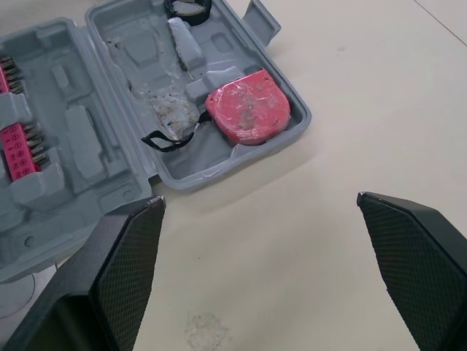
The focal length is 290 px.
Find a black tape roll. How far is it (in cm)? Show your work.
Position in the image: (197, 17)
Endpoints: (167, 13), (209, 13)
Size in pixels = 209 − 167 = 42 px
Real size ≈ 4.0 cm
Depth = focal length × real size / size in pixels = 290 × 4.0 / 42 = 27.6 cm
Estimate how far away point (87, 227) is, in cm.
19.3
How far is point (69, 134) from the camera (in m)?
0.215
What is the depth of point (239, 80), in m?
0.231
